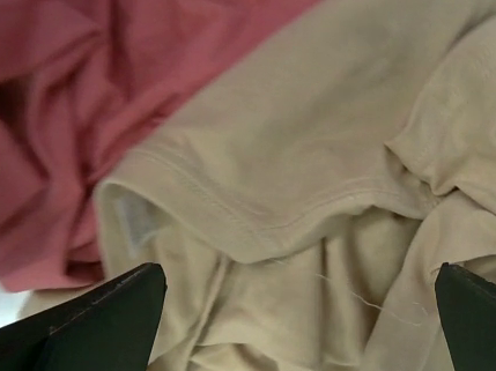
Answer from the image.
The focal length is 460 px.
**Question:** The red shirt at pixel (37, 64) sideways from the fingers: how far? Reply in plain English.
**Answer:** Compared with the fingertips, the red shirt at pixel (37, 64) sits off to the side by 133mm left.

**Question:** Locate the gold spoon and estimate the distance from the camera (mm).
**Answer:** I can't spot any gold spoon.

